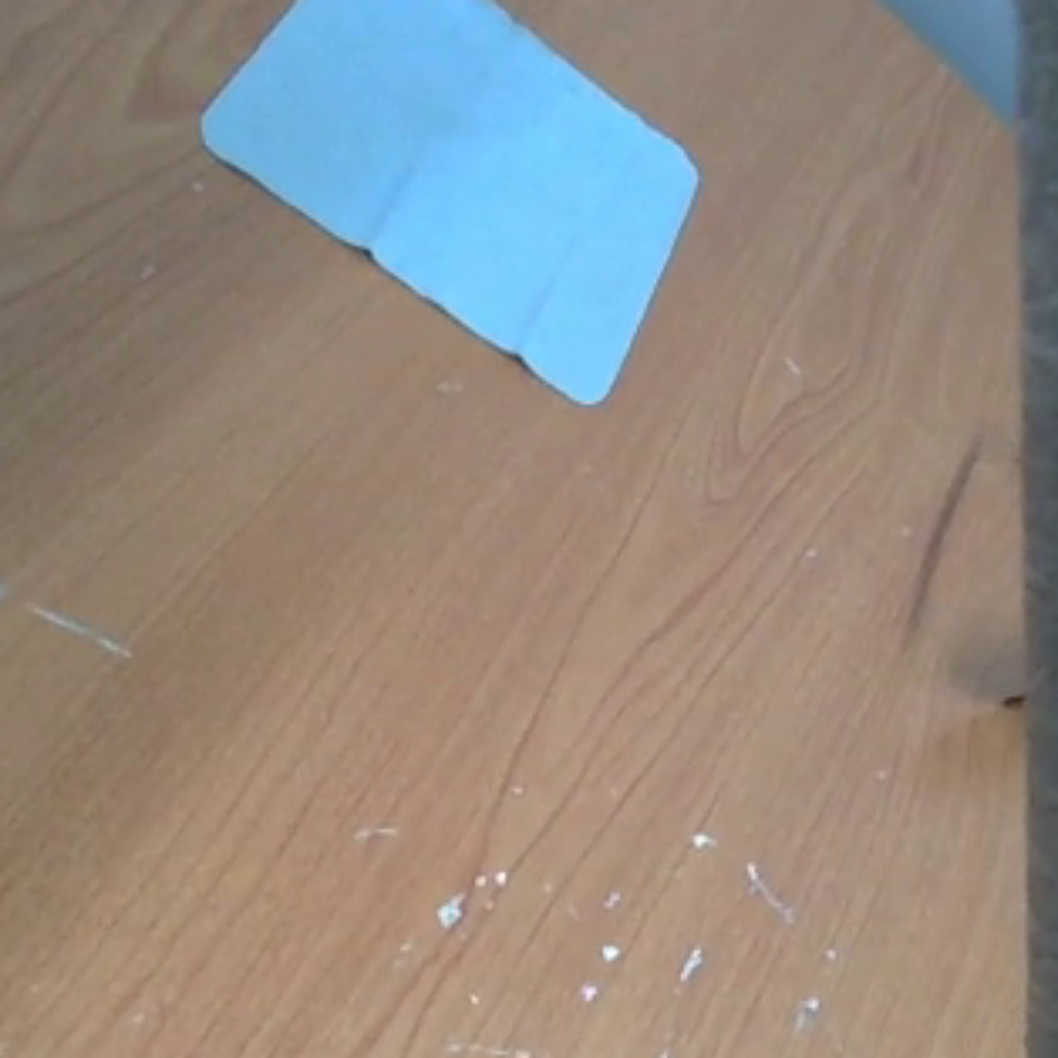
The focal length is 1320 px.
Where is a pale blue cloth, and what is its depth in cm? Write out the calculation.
Pixel: (399, 112)
Endpoints: (279, 22), (655, 279)
Apparent size = √((655 - 279)² + (279 - 22)²) = 455 px
True size ≈ 13.8 cm
Distance = focal length · true size / apparent size = 1320 · 13.8 / 455 = 40.0 cm
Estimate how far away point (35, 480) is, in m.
0.30
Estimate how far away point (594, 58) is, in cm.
46.3
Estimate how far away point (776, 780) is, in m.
0.38
